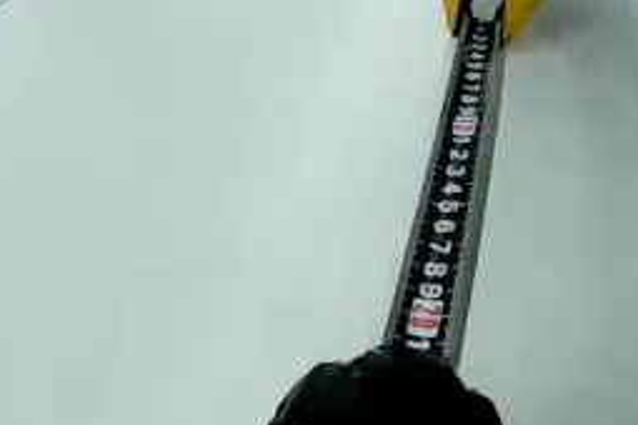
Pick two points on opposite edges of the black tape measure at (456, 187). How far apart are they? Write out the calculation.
Real span ≈ 2.6 cm
Endpoints: (426, 182), (485, 192)
Apparent span = √((485 - 426)² + (192 - 182)²) = 60 px
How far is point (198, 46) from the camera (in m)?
0.298
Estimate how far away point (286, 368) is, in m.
0.177
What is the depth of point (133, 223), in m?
0.214
